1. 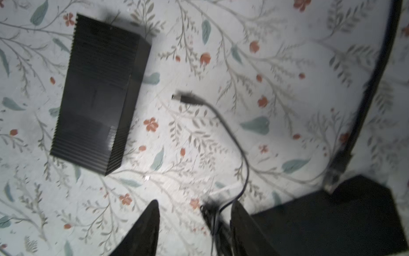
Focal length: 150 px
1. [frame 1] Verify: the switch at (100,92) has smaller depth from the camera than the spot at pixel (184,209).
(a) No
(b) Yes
b
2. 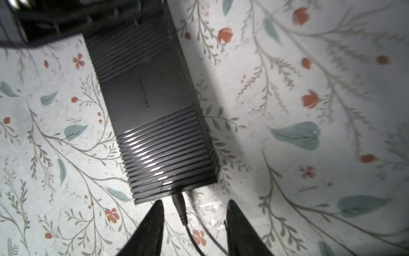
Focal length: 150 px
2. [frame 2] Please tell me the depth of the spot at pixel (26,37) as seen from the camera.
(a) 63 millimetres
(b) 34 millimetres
a
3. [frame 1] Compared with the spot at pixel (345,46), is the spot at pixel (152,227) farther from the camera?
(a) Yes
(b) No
b
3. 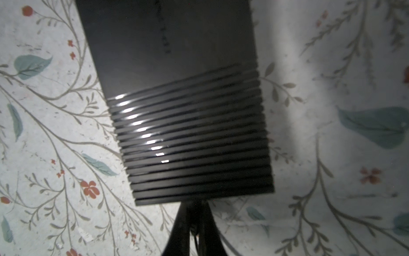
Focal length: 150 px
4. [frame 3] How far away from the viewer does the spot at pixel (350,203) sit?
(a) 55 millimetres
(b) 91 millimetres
b
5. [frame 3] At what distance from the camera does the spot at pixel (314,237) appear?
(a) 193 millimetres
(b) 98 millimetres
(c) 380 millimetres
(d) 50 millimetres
b
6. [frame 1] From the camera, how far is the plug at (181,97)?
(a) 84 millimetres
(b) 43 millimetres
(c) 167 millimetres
c
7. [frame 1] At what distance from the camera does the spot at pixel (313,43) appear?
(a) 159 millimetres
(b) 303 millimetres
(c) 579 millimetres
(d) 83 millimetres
a
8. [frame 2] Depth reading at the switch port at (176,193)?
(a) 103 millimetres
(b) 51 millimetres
a
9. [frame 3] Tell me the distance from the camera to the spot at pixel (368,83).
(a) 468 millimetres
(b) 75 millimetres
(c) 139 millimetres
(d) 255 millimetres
b
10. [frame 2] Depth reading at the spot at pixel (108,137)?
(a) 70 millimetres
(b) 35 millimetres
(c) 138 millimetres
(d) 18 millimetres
c
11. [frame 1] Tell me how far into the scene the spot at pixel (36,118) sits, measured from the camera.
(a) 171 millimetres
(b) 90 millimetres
a
